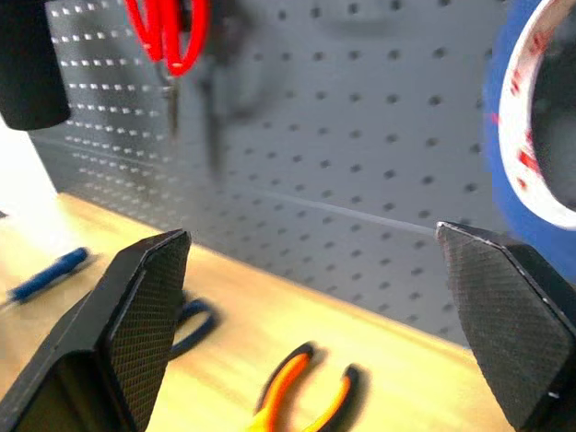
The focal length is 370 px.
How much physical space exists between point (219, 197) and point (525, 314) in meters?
0.310

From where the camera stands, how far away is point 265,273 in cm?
37.1

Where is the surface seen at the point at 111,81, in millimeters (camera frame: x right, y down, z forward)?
(-181, -138, 368)

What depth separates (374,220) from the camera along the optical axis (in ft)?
0.856

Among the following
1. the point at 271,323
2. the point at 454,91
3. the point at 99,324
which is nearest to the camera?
the point at 99,324

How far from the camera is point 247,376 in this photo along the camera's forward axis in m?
0.268

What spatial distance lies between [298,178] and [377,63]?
10.5 cm

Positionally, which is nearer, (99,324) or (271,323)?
(99,324)

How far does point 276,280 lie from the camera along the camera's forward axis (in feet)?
1.186

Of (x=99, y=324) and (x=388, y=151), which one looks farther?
(x=388, y=151)

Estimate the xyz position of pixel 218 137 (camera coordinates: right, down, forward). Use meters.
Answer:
(-0.059, -0.067, 0.310)

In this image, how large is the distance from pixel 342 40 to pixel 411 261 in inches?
6.03

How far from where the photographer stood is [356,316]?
30.7cm

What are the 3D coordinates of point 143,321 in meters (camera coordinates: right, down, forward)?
(-0.028, 0.021, 0.070)

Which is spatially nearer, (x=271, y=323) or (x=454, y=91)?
(x=454, y=91)

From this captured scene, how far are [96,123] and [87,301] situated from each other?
438 millimetres

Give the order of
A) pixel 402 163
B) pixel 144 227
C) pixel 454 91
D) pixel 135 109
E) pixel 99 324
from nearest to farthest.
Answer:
pixel 99 324 < pixel 454 91 < pixel 402 163 < pixel 135 109 < pixel 144 227

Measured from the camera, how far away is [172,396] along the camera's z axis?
26.1cm

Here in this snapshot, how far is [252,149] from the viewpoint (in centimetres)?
29.4

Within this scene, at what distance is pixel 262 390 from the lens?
25.6 cm

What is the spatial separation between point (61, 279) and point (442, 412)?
40.4cm

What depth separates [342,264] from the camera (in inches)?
11.90

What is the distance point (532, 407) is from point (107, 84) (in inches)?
16.67
